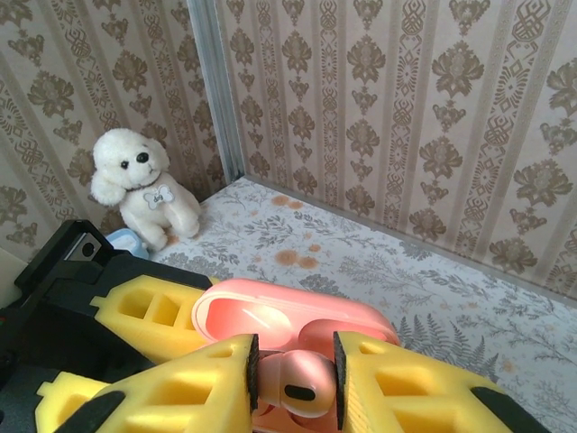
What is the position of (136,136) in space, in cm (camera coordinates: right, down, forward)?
(-27.9, -14.3, 63.2)

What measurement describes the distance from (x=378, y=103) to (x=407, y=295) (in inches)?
12.37

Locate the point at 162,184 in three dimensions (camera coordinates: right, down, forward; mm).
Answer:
(-239, -59, 654)

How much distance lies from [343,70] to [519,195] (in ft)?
1.108

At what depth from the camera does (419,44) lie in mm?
494

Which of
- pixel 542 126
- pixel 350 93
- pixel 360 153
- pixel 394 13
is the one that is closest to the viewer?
pixel 542 126

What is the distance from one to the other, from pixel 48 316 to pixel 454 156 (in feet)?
1.825

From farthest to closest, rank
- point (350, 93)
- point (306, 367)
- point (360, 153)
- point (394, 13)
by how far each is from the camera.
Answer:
1. point (360, 153)
2. point (350, 93)
3. point (394, 13)
4. point (306, 367)

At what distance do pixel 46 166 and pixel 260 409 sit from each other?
65.5 cm

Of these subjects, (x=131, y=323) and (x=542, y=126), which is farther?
(x=542, y=126)

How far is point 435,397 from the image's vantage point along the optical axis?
0.060 meters

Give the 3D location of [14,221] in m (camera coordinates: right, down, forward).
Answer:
(-0.464, 0.009, 0.585)

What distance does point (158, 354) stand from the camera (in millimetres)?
118

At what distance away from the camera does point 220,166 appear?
901 mm

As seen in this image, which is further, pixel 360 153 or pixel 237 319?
pixel 360 153

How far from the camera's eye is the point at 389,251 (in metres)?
0.625

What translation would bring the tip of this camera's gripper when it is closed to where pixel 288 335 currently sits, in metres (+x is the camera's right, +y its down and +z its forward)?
(-0.002, -0.002, 0.008)

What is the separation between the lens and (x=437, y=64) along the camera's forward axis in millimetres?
492

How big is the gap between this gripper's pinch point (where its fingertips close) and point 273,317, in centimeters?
1.2

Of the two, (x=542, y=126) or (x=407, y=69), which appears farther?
(x=407, y=69)

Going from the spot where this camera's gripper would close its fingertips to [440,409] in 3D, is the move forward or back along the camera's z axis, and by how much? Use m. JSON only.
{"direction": "back", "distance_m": 0.036}

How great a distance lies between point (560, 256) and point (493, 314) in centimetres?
13.5

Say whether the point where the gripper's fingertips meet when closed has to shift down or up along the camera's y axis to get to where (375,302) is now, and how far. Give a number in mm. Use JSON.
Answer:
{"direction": "down", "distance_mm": 97}

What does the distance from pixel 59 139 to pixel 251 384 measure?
2.183ft

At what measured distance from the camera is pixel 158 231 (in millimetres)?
678

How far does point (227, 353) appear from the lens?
8.0 centimetres

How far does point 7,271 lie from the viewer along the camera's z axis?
5.00 inches
